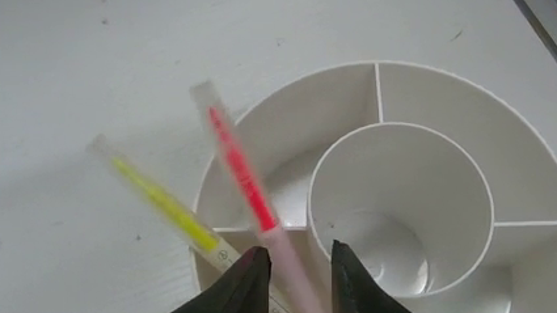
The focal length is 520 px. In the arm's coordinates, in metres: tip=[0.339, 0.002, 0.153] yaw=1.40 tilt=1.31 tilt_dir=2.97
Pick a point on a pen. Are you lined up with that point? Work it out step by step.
Pen: pixel (306, 300)
Spot straight below the gripper: (304, 295)
Offset right in the image ≈ 0.000 m
Offset up in the image ≈ -0.001 m
Image right, in the arm's axes = (cos(yaw), sin(yaw)) = (cos(1.40), sin(1.40)) = (0.170, 0.985)
Image up, in the arm's axes = (-sin(yaw), cos(yaw)) = (-0.985, 0.170)
Move = offset right * image right + offset up * image up = 0.000 * (0.170, 0.985) + (-0.001) * (-0.985, 0.170) = (0.001, 0.000) m
New position = tip + move = (0.339, 0.002) + (0.001, 0.000) = (0.340, 0.002) m
Length of the move = sqrt(0.001^2 + 0.000^2) = 0.001 m
Lined up (within 0.02 m)? 0.001 < 0.02, so yes
